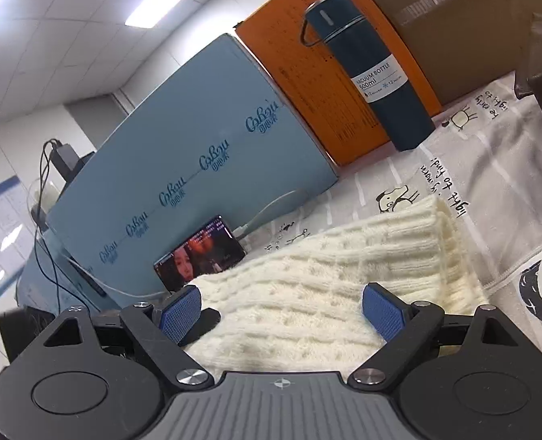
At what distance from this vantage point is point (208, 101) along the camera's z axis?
0.397 m

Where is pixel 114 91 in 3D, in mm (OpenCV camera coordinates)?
(-2297, -1860, 3689)

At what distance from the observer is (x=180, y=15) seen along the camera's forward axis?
10.060ft

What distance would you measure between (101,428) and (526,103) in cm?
33.6

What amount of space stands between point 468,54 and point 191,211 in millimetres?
488

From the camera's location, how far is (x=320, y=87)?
1.385ft

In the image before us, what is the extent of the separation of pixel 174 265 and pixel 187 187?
0.127 m

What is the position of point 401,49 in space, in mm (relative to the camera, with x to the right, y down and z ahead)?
(183, -243, 349)

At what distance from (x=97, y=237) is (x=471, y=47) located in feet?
2.235

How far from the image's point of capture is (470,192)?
19.4 centimetres

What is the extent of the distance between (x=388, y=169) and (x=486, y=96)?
165mm

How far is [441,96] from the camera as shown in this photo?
0.376 meters

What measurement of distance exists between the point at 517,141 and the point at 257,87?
0.329 m

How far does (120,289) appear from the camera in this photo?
1.660 feet

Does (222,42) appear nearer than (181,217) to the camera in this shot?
Yes

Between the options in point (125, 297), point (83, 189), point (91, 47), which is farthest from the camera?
point (91, 47)

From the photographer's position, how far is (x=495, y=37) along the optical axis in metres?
0.289

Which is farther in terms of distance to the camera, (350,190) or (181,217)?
(181,217)

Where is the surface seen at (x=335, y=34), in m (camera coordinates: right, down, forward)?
(0.075, -0.222, 0.305)

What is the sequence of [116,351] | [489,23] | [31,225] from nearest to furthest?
[116,351] < [489,23] < [31,225]

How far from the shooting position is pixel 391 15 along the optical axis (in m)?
0.334

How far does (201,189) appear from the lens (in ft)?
1.442

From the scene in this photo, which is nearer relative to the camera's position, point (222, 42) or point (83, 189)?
point (222, 42)
